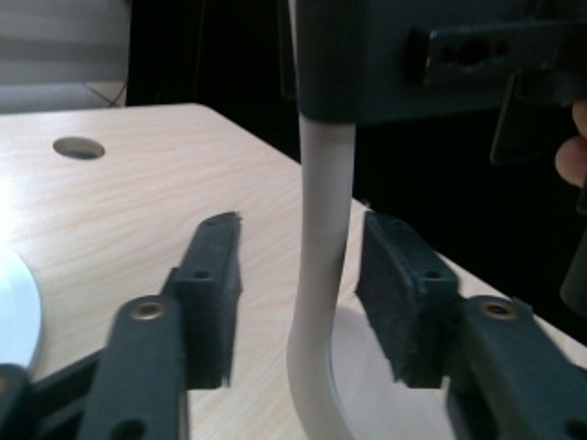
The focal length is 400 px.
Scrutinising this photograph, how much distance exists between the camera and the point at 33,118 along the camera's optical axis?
409 mm

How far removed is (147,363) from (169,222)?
1.010 feet

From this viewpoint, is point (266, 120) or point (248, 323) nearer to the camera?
point (248, 323)

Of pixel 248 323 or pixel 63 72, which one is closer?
pixel 248 323

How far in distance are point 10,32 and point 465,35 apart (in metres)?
1.545

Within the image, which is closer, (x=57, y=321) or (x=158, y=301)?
(x=158, y=301)

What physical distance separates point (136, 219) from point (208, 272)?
287mm

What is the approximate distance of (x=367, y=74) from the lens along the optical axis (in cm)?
7.4

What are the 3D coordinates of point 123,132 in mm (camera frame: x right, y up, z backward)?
(-199, 102, -451)

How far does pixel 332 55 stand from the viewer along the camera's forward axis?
73 mm

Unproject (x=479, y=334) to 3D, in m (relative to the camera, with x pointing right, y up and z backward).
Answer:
(0.029, -0.018, -0.065)

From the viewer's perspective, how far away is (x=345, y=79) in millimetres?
74

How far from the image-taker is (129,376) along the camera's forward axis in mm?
52

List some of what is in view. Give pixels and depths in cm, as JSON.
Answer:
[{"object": "spoon", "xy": [323, 275], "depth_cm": 8.9}]

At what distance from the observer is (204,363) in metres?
0.073

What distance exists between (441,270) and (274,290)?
25.6 centimetres

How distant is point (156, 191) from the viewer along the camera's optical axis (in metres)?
0.380

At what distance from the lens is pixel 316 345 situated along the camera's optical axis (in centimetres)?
9.7
